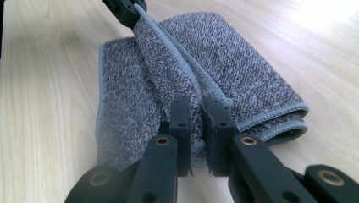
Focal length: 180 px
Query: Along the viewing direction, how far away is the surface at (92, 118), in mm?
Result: About 167 mm.
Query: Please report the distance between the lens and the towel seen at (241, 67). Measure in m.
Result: About 0.14 m.
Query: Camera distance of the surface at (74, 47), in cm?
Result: About 24 cm.
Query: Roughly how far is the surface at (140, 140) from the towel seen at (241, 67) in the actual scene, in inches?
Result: About 4 in.
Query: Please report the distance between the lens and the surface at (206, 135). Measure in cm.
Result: About 9 cm.
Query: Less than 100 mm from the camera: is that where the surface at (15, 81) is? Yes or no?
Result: No.
